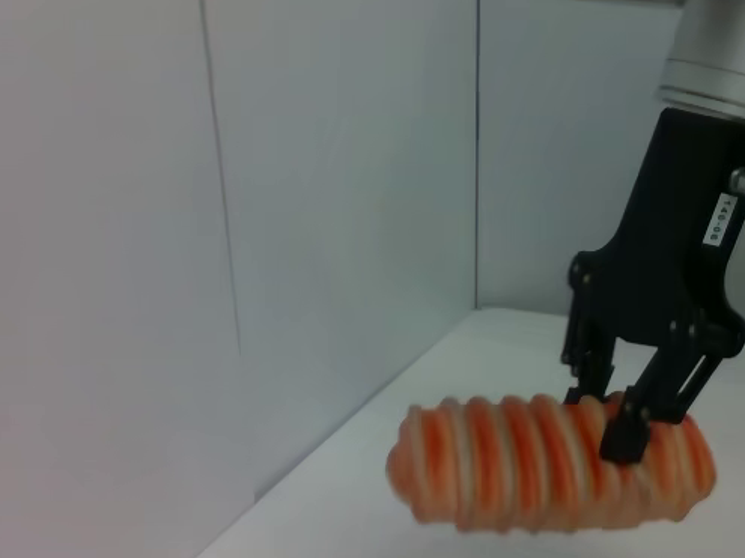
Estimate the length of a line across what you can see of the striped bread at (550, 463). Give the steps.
Physical size: about 6.4 cm
Endpoints: (549, 396), (552, 531)
Size in pixels = sqrt((552 - 549)^2 + (531 - 396)^2) = 135 px
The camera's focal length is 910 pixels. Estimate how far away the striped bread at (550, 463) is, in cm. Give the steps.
Depth = focal length * physical size / size in pixels = 910 * 6.4 / 135 = 43.1 cm
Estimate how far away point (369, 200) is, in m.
0.740
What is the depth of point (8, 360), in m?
0.438
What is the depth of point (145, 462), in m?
0.534
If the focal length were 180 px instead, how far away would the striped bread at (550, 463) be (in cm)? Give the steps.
Depth = focal length * physical size / size in pixels = 180 * 6.4 / 135 = 8.5 cm
